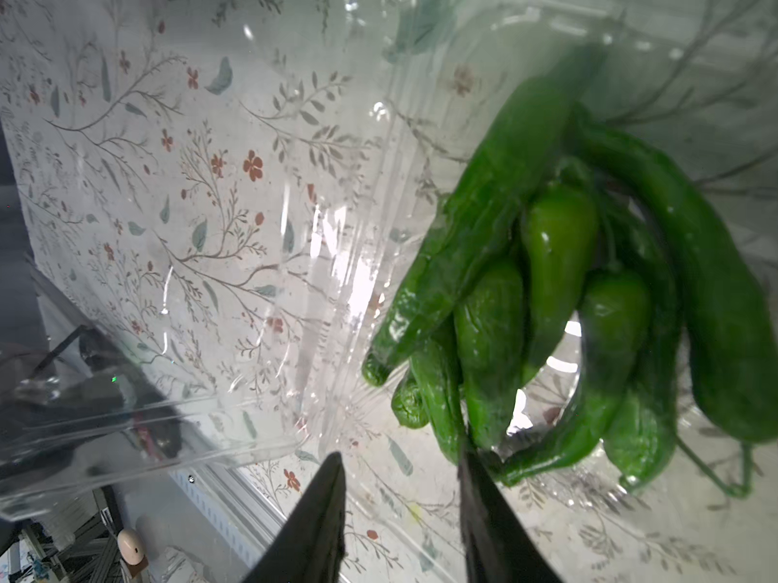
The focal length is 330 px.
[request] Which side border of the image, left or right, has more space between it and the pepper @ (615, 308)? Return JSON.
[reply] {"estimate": "left"}
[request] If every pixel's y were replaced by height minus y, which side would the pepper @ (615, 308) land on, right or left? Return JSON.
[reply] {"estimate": "right"}
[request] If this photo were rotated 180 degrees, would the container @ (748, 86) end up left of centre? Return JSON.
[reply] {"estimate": "yes"}
